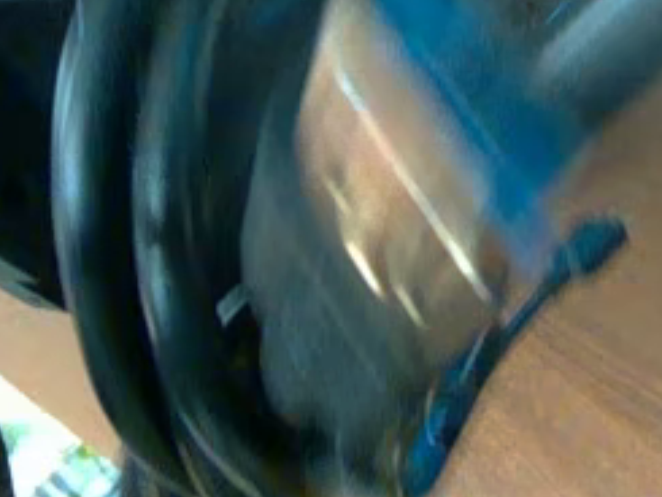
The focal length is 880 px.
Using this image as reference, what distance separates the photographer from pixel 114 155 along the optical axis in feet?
0.258

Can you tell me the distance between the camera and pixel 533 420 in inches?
23.33

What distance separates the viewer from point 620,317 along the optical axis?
0.603 meters

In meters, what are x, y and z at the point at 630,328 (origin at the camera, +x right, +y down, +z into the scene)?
(0.202, 0.053, 0.586)

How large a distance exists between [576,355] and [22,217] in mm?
514

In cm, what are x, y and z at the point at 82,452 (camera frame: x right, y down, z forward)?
(-72.2, 58.9, 267.6)

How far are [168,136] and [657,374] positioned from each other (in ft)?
1.706

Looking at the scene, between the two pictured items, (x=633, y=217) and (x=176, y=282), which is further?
(x=633, y=217)

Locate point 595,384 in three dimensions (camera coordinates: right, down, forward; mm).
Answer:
(173, 88, 575)

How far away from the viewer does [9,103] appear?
0.457 feet

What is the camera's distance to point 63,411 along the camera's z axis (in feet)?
3.286

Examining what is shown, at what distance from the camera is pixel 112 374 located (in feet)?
0.279

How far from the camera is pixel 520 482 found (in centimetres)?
56.4

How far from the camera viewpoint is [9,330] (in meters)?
0.964

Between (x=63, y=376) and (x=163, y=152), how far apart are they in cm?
96.8

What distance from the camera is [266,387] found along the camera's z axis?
8.6 centimetres

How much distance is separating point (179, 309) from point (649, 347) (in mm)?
532

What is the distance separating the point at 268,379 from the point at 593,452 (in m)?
0.492
